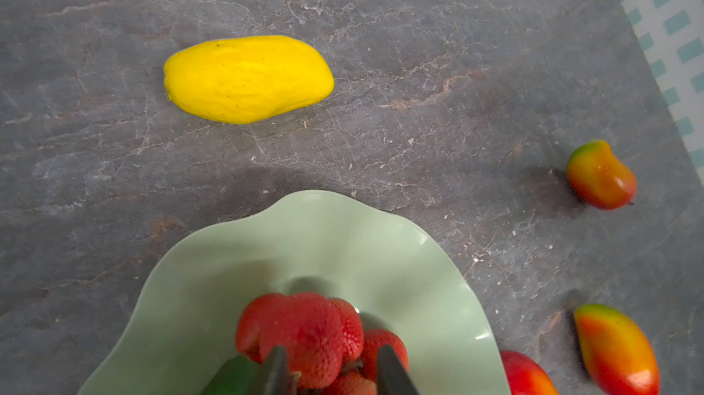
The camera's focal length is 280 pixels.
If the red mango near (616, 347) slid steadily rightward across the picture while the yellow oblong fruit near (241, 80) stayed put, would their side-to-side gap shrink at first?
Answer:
No.
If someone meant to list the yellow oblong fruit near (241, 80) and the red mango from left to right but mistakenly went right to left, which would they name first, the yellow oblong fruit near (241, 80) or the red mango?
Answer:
The red mango.
